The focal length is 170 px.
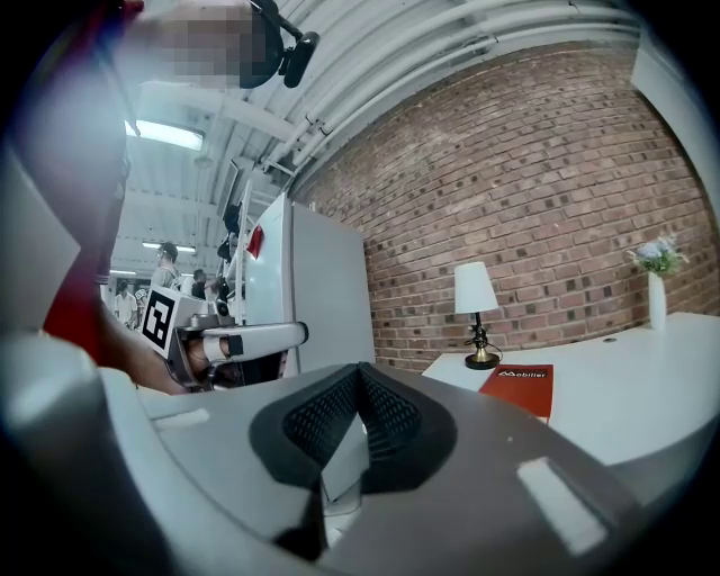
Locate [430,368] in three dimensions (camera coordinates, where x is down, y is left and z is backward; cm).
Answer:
(33.9, -28.2, -60.3)

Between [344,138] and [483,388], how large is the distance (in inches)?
76.93

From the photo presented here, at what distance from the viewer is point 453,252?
74.8cm

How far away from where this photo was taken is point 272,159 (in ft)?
4.708

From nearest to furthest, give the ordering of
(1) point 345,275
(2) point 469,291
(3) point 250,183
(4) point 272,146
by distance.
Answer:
1. (2) point 469,291
2. (1) point 345,275
3. (3) point 250,183
4. (4) point 272,146

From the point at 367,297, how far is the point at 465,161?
0.926m

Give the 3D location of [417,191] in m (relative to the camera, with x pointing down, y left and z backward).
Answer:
(-0.525, -0.335, -0.874)

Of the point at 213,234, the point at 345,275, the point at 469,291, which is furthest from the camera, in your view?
the point at 213,234

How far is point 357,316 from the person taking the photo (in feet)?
2.894

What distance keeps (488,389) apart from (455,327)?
1.488ft

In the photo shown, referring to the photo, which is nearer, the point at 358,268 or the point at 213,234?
the point at 358,268

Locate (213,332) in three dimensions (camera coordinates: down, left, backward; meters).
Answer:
(0.050, 0.147, -0.136)

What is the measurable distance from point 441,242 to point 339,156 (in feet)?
4.268

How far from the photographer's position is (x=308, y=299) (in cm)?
66.9

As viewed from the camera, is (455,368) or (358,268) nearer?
(455,368)

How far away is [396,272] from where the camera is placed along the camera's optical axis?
0.961 m

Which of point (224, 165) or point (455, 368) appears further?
point (224, 165)

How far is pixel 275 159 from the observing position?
1.419 metres

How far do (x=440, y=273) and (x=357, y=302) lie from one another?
1.485 ft

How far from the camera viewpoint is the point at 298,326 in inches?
6.54

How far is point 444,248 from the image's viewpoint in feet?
2.557

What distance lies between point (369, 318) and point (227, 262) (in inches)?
64.61

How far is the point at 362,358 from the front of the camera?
861mm
